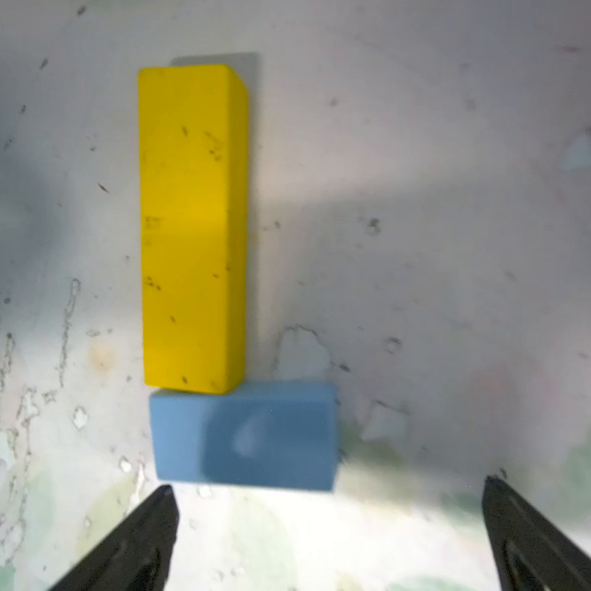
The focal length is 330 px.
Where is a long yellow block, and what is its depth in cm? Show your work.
Location: (194, 101)
Edges: (141, 230), (245, 229)
Size in the image = sqrt((245 - 141)^2 + (230 - 229)^2) = 104 px
Physical size: about 3.2 cm
Depth = focal length * physical size / size in the image = 330 * 3.2 / 104 = 10.2 cm
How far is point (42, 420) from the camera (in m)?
0.136
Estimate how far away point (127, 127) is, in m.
0.116
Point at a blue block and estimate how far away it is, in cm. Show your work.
Location: (256, 436)
Edges: (152, 436), (337, 436)
Size in the image = 337 - 152 = 185 px
Physical size: about 6.1 cm
Depth = focal length * physical size / size in the image = 330 * 6.1 / 185 = 10.9 cm
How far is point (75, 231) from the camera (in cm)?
12.4
